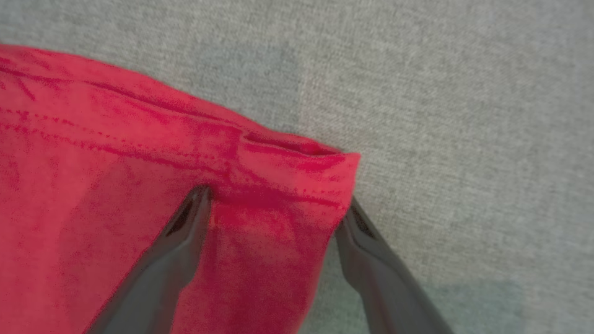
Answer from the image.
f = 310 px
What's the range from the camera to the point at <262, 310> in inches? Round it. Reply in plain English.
4 inches, roughly.
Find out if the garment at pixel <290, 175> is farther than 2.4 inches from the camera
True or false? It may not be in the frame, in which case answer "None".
true
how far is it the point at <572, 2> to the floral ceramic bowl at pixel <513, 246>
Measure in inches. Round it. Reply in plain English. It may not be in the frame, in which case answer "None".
None
